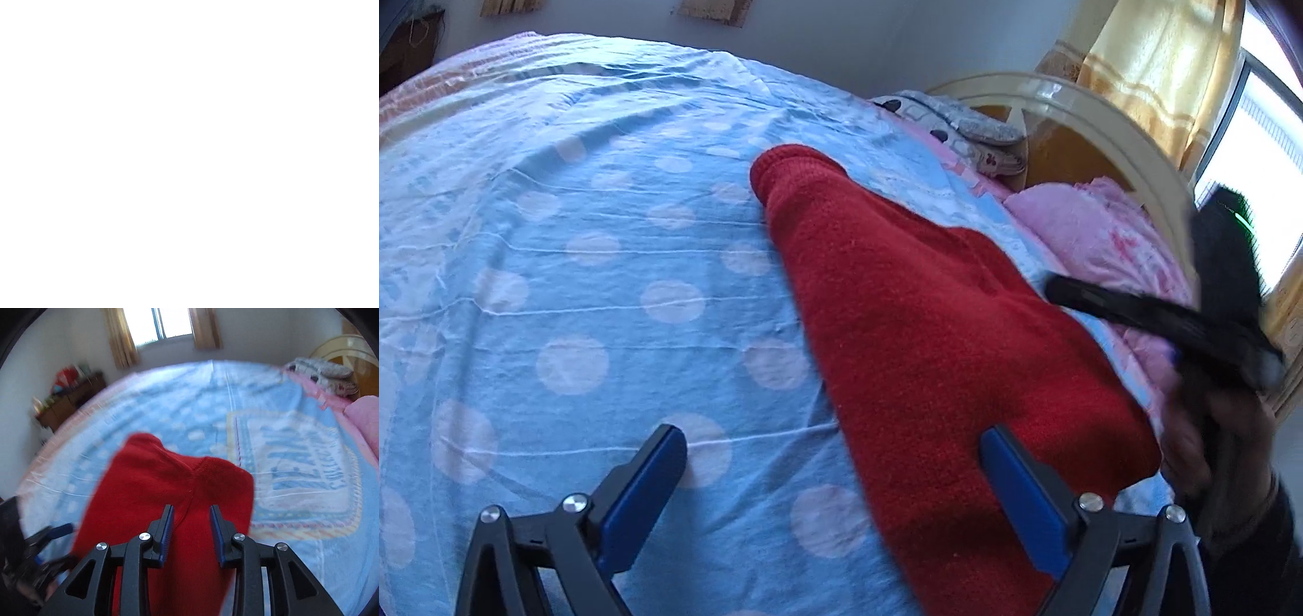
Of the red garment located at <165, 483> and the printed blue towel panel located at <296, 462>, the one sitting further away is the printed blue towel panel.
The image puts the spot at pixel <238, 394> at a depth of 39.0 cm.
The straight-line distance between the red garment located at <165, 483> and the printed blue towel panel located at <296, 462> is 21.3 cm.
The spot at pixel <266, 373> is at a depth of 58.4 cm.
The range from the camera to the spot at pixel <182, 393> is 45.2 cm.
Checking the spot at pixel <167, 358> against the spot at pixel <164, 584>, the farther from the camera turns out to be the spot at pixel <167, 358>.
